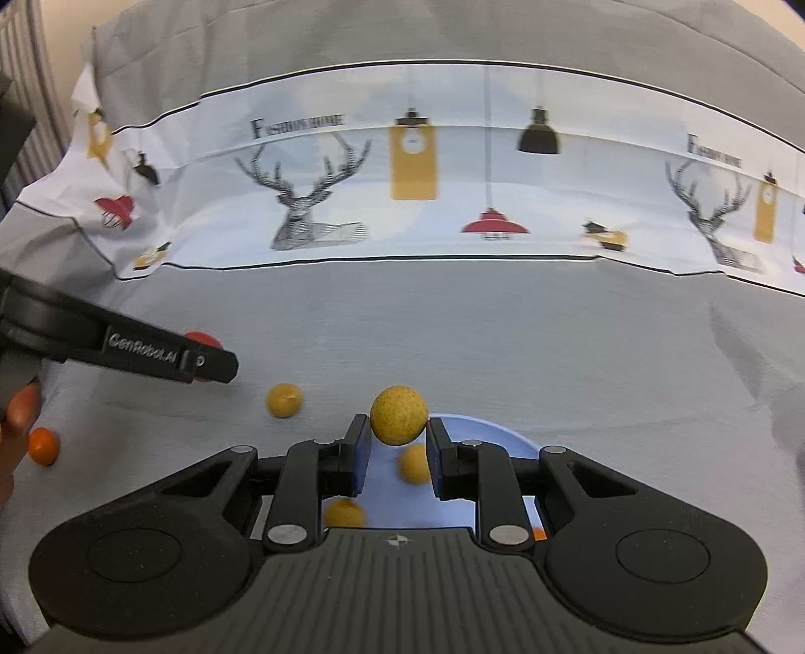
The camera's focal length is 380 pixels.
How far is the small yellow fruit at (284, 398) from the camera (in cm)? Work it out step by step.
Physical size: about 2.7 cm
Opposite edges: (284, 383), (284, 417)
Size in the image = 417 - 383 = 34 px
Depth = focal length * physical size / size in the image = 380 * 2.7 / 34 = 30.2 cm
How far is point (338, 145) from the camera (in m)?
0.465
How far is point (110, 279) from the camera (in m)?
0.421
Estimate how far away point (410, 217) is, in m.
0.463
